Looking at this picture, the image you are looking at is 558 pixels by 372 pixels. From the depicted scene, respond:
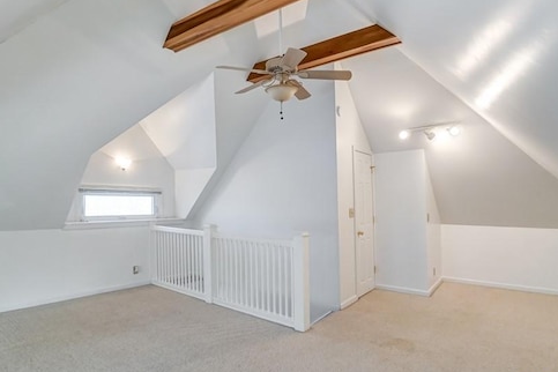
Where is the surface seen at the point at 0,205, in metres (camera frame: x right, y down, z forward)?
(-3.33, 0.23, 3.66)

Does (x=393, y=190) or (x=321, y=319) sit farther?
(x=393, y=190)

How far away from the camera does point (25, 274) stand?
4.13m

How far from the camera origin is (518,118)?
2.69 m

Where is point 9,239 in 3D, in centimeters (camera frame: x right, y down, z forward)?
(-355, 71, 404)

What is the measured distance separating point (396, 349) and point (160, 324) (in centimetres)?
249

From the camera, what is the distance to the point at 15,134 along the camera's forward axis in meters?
3.10

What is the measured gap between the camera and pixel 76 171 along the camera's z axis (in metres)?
3.93

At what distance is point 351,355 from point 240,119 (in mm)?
3386

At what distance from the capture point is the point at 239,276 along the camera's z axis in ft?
13.1

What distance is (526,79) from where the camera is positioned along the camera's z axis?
1879 mm

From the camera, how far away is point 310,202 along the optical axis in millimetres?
4360

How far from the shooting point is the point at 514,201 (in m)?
4.64

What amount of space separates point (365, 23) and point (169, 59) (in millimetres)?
2121

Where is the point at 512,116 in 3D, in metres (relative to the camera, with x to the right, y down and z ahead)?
(1.96, -0.59, 2.74)

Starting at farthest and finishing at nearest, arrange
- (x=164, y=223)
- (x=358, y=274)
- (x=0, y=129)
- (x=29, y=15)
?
1. (x=164, y=223)
2. (x=358, y=274)
3. (x=0, y=129)
4. (x=29, y=15)

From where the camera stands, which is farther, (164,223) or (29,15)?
(164,223)

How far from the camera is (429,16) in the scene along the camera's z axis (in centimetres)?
198

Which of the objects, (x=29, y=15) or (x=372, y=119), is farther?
(x=372, y=119)

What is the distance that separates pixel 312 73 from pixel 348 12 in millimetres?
922

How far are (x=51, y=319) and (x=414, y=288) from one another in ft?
15.7

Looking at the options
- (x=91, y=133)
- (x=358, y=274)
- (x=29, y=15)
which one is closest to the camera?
(x=29, y=15)

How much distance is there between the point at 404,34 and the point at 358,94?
68.5 inches
